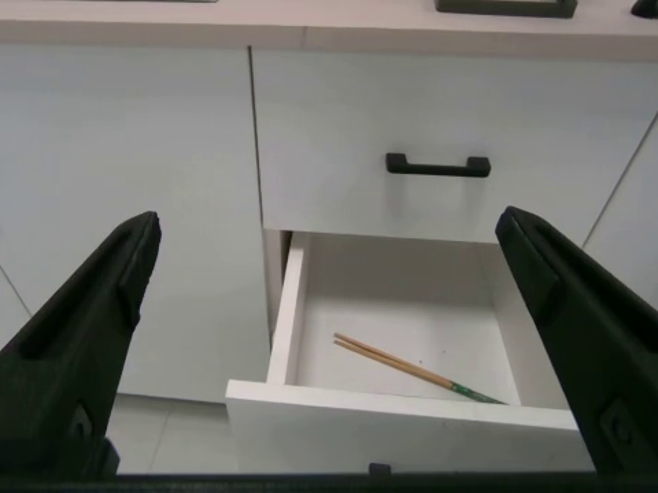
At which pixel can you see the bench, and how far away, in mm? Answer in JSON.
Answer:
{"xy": [136, 21], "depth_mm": 379}

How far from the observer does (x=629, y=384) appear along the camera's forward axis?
0.082m

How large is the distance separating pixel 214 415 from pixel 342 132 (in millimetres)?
669

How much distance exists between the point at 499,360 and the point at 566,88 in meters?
0.367

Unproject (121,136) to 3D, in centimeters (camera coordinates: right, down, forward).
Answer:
(-22.3, -11.8, 46.8)

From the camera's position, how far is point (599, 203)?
505 mm

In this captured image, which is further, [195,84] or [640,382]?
[195,84]

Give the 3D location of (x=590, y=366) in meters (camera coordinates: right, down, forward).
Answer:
(0.053, 0.024, 0.094)

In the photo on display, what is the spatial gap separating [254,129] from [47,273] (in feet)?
1.297

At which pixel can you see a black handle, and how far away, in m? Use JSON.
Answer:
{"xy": [439, 167], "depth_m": 0.457}

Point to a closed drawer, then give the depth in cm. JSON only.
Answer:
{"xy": [329, 123], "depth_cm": 45.1}

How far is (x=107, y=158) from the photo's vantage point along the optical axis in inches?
19.16

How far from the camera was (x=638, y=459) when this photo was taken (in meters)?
0.080

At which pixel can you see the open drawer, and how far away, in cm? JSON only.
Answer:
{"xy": [398, 406], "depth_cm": 38.9}

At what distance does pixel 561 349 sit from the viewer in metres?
0.105

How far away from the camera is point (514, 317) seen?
62.3 cm

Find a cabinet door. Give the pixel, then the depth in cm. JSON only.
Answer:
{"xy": [70, 180], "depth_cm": 50.9}

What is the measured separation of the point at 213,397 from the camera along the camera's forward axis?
79.7 centimetres

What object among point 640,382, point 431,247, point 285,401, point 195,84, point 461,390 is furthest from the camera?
point 431,247

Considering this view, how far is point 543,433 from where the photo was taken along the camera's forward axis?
391 millimetres

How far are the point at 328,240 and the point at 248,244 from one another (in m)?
0.243
